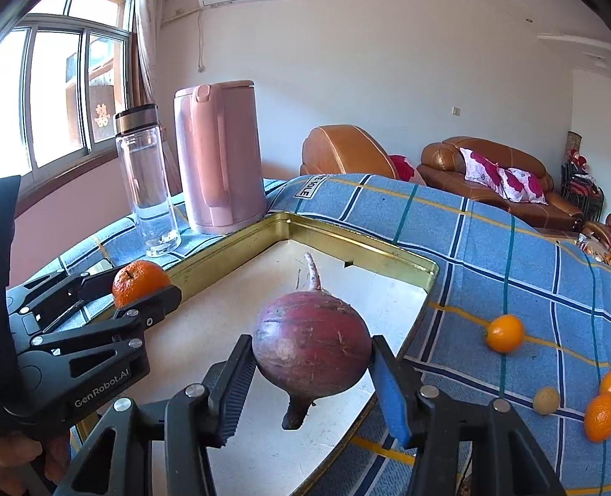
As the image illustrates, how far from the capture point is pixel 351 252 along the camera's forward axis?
27.6 centimetres

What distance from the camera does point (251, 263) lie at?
291mm

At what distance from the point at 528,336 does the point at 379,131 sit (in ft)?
8.088

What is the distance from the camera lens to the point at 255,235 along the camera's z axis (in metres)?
0.294

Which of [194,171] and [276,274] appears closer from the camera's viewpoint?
[276,274]

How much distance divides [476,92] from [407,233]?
116.82 inches

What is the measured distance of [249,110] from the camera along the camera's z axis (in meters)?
0.326

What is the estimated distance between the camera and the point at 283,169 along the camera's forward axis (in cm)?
241.7

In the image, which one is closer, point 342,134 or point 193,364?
point 193,364

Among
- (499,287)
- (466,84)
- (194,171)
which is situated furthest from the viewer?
(466,84)

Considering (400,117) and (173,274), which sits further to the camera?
(400,117)

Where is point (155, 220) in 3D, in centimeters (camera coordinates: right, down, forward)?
(-21.0, -4.3, 31.7)

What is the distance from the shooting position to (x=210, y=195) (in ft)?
0.979

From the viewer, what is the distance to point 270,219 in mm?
304

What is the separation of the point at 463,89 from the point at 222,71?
2.413 metres

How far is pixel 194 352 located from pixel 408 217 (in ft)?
0.982

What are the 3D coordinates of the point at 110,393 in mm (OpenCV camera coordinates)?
(-87, 61, 75)

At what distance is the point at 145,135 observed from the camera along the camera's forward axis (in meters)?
0.265

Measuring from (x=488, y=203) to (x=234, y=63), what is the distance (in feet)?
8.028

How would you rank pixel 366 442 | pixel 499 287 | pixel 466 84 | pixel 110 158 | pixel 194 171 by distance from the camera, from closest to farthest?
pixel 366 442
pixel 499 287
pixel 194 171
pixel 110 158
pixel 466 84

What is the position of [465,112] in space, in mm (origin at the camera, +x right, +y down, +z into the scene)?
(1701, -1520, 2116)

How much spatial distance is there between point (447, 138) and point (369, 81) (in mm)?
1028

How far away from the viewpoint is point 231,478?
10.0 centimetres
